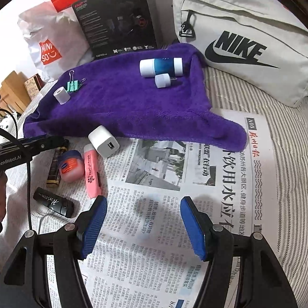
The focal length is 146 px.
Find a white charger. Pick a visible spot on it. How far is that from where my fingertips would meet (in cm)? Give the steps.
Where the fingertips would meet: pixel (145, 201), depth ≈ 12.9 cm
White charger: pixel (103, 141), depth ≈ 16.0 cm
Forward = object depth − fingertip depth = 16.0 − 12.9 = 3.1 cm
Right of the fingertips ≈ -4.7 cm
Down from the fingertips ≈ -5.9 cm
Straight-line distance = √(forward² + right² + down²) = √(3.1² + (-4.7)² + (-5.9)²) = 8.2 cm
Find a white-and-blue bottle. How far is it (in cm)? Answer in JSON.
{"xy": [161, 67], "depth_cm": 21.0}
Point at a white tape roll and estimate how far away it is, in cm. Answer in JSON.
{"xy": [62, 95], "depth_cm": 25.5}
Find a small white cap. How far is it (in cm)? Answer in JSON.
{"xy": [162, 80], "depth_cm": 20.3}
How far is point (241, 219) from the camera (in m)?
0.110
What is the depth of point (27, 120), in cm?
22.7
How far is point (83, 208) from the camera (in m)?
0.153
